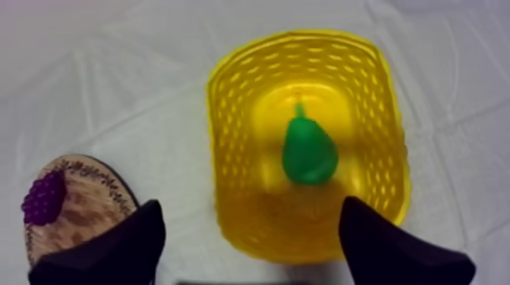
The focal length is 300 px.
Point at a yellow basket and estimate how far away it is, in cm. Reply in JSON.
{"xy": [321, 67], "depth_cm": 34.1}
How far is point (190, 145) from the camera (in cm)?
38.5
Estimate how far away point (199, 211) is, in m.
0.370
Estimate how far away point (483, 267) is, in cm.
29.8
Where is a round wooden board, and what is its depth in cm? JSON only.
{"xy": [99, 201], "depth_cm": 38.9}
